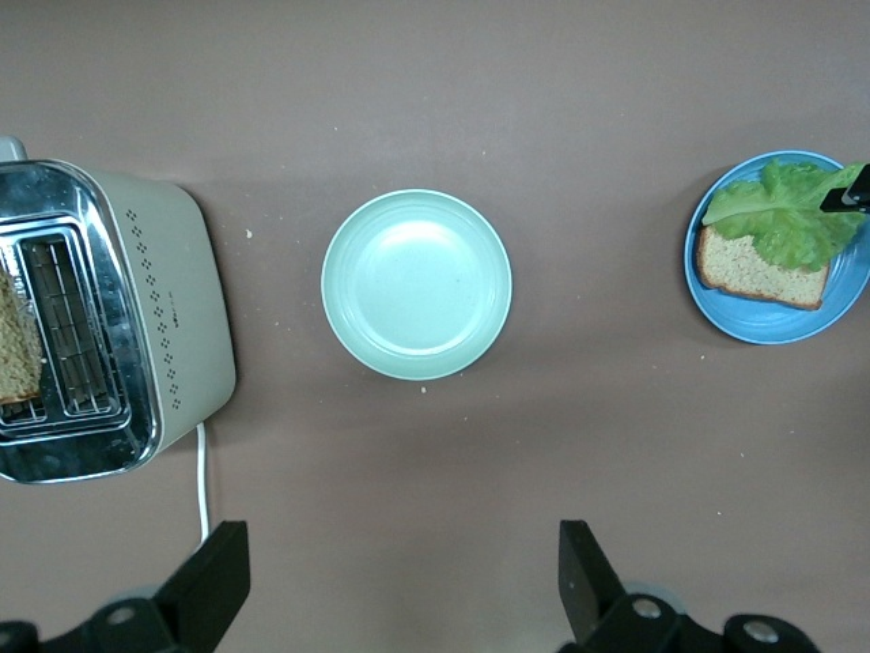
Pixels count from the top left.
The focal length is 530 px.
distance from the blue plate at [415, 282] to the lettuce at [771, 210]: 366 millimetres
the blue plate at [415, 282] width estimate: 198 millimetres
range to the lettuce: 521 millimetres
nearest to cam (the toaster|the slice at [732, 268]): The toaster
